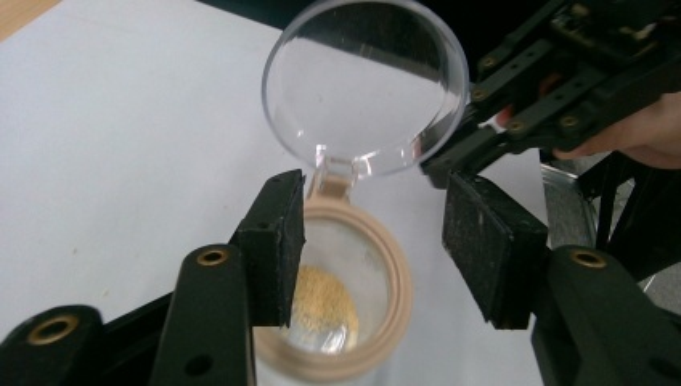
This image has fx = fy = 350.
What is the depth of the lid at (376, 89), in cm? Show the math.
Real span ≈ 7.8 cm
Opposite edges: (262, 89), (466, 89)
Span in the image = 466 - 262 = 204 px
Depth = focal length * real span / span in the image = 350 * 7.8 / 204 = 13.4 cm
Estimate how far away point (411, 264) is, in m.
0.268
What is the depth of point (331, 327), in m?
0.231
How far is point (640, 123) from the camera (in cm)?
18.3
